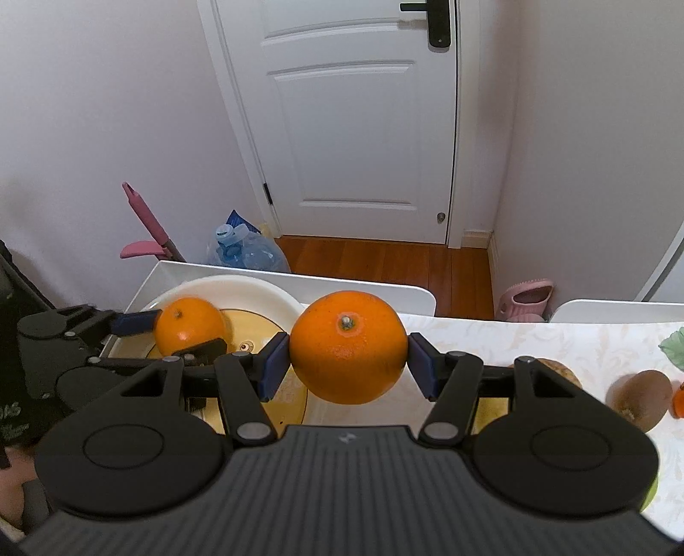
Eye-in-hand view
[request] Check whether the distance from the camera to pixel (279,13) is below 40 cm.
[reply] no
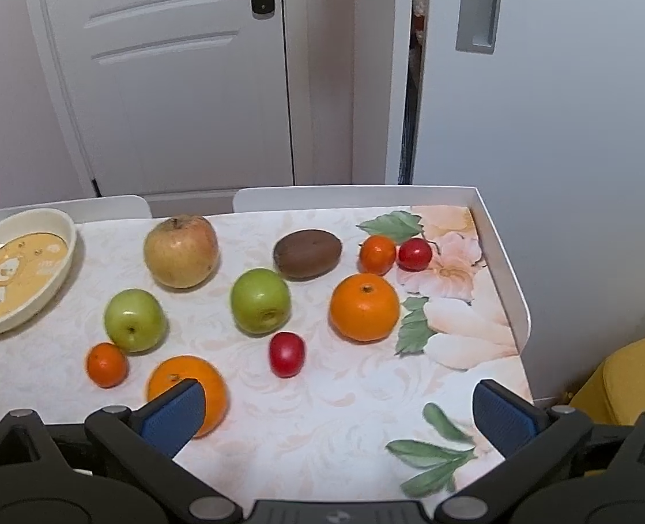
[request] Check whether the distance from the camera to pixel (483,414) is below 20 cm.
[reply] yes
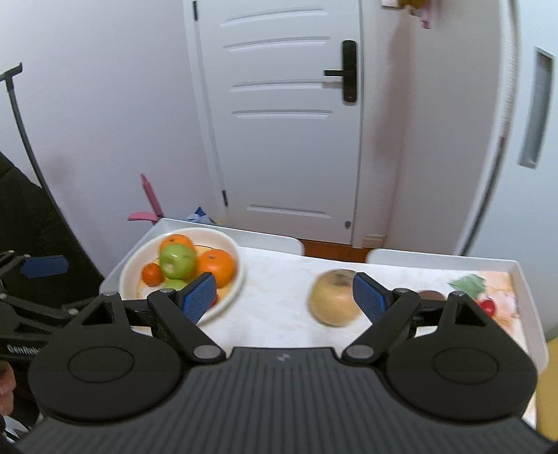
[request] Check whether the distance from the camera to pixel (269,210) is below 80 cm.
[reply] no
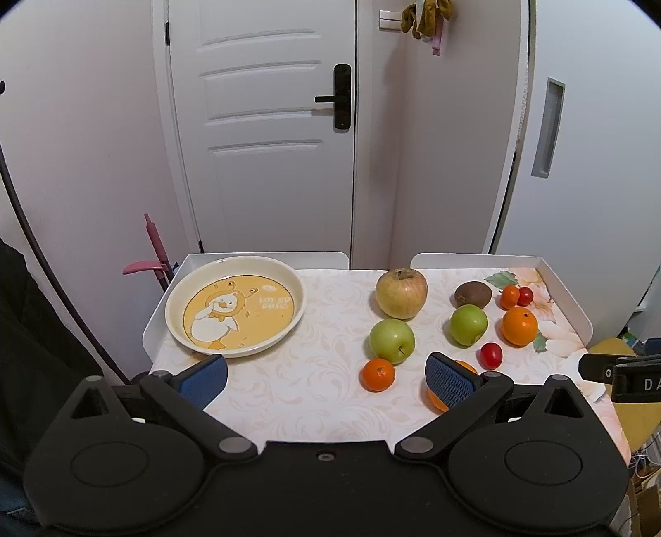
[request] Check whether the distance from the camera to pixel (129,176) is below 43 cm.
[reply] no
